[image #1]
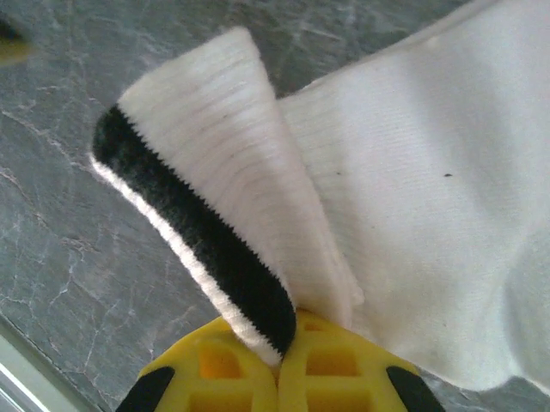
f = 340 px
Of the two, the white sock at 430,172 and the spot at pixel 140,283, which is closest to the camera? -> The white sock at 430,172.
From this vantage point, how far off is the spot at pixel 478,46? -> About 7.0 centimeters.
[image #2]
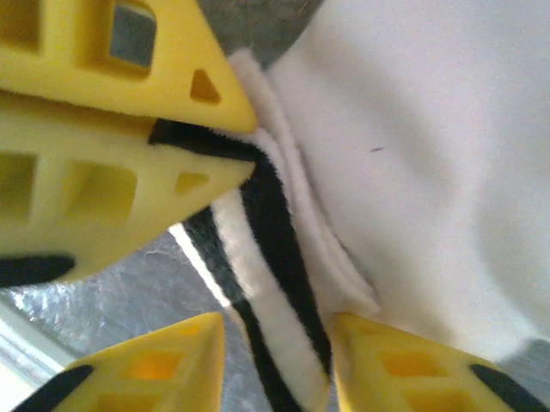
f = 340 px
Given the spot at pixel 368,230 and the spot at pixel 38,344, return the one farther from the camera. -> The spot at pixel 38,344.
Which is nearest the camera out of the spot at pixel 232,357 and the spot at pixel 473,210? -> The spot at pixel 473,210.
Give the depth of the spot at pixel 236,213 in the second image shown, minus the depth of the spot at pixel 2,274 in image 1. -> -7.2 centimeters.
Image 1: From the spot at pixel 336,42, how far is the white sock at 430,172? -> About 3.8 centimeters.
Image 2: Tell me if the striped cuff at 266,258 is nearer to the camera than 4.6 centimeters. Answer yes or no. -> No.
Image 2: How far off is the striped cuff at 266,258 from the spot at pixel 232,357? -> About 8.4 centimeters.
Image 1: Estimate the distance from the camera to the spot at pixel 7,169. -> About 12.2 centimeters.
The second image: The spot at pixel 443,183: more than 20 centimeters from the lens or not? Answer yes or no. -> No.
